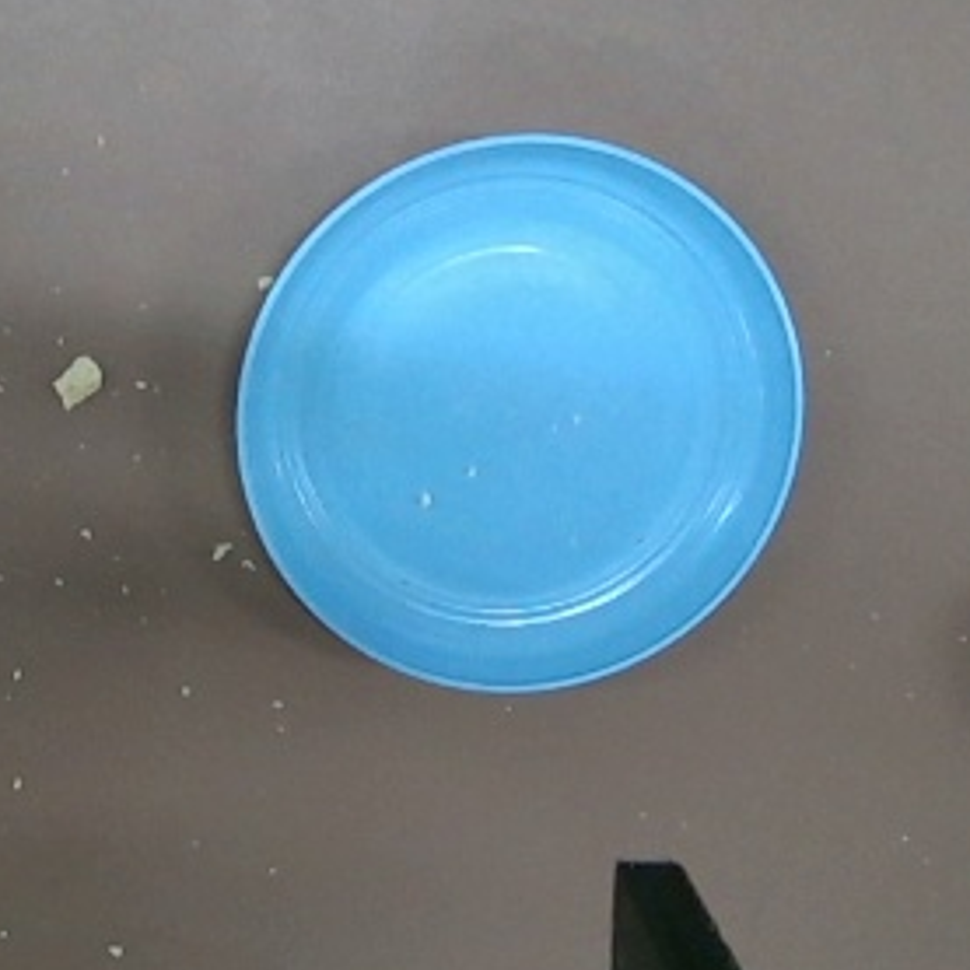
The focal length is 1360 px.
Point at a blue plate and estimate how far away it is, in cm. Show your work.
Position in the image: (523, 372)
Edges: (239, 414), (800, 414)
Apparent size = 800 - 239 = 561 px
Actual size: about 19.8 cm
Distance = focal length * actual size / apparent size = 1360 * 19.8 / 561 = 48.0 cm
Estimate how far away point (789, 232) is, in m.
0.49
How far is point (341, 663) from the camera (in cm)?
50.9
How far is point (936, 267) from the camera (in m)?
0.49
